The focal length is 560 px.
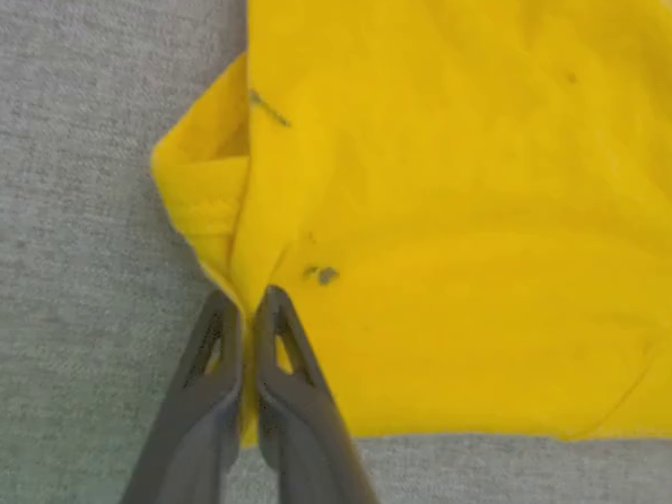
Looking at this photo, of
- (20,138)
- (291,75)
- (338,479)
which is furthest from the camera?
(291,75)

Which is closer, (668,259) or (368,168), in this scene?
(368,168)

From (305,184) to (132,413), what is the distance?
5.8cm

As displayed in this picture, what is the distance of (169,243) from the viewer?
0.11 metres

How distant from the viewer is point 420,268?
129 mm

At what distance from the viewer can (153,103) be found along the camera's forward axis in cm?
11.2

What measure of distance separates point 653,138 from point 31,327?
0.16 m

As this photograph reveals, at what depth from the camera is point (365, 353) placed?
12.2 centimetres

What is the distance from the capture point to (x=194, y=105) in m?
0.11

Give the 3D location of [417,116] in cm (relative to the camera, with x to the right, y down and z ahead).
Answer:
(1.8, -3.1, 13.4)

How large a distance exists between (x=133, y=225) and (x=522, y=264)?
9.1 cm

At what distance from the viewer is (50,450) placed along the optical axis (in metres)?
0.10

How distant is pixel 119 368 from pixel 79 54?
6.6cm

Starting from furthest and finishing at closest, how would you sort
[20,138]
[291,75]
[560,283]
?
1. [560,283]
2. [291,75]
3. [20,138]

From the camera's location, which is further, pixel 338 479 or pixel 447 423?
pixel 447 423

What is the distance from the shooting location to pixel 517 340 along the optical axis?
13.7 cm

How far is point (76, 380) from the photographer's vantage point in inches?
3.89

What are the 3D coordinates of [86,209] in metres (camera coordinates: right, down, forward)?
(-0.050, -0.009, 0.104)

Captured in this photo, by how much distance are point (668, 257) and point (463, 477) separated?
80 mm

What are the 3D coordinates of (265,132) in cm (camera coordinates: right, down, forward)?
(-1.4, -2.5, 11.4)

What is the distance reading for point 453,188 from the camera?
13.2 cm

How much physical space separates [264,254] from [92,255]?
3.5 centimetres
